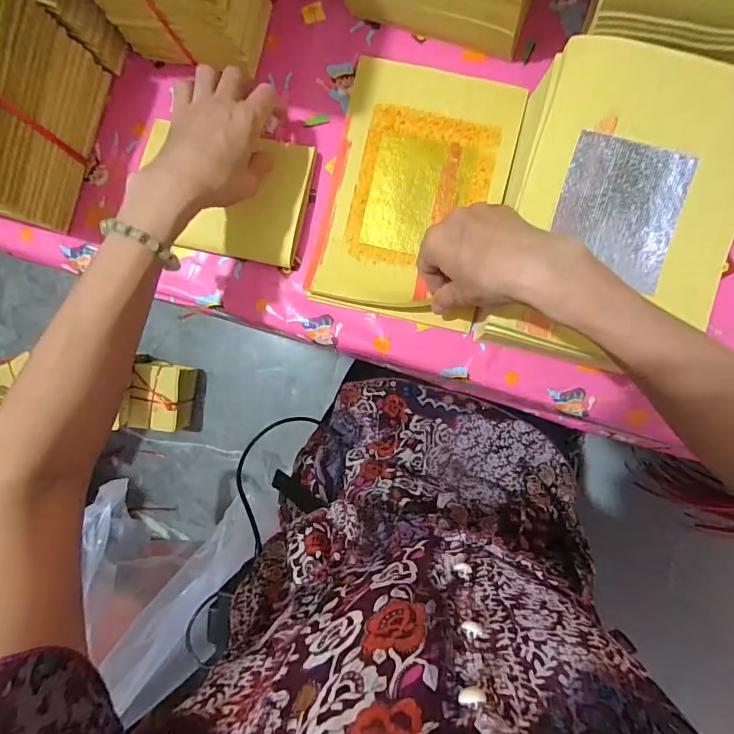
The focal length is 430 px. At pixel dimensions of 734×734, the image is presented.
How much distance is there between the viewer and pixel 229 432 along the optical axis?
1.202 metres

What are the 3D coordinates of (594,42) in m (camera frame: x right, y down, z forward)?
(0.173, -0.247, 0.330)

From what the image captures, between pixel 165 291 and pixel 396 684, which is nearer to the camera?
pixel 396 684

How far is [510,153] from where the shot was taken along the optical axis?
1.333 ft

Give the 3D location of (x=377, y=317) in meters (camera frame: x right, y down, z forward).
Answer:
(0.010, -0.048, 0.423)

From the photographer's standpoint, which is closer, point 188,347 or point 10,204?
point 10,204

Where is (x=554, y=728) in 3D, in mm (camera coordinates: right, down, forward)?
(87, 167, 200)

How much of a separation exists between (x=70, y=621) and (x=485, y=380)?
0.355 m

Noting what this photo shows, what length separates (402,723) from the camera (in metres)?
0.189

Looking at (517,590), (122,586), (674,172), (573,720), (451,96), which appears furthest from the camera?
(122,586)

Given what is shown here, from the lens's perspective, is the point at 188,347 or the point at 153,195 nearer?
the point at 153,195

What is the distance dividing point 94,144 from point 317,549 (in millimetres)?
439

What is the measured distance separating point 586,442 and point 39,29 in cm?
108.4

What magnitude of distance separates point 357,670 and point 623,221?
35.7cm

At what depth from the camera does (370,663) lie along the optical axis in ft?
0.698

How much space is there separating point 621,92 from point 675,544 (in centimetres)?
65.6

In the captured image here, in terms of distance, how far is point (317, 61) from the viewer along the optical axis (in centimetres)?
42.5

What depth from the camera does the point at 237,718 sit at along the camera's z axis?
21.6cm

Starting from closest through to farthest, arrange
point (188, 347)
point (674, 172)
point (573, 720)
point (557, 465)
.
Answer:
1. point (573, 720)
2. point (674, 172)
3. point (557, 465)
4. point (188, 347)

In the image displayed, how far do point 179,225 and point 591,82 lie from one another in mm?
327

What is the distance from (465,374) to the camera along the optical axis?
1.358 feet

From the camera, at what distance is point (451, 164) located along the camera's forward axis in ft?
1.344

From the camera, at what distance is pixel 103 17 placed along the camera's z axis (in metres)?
0.383
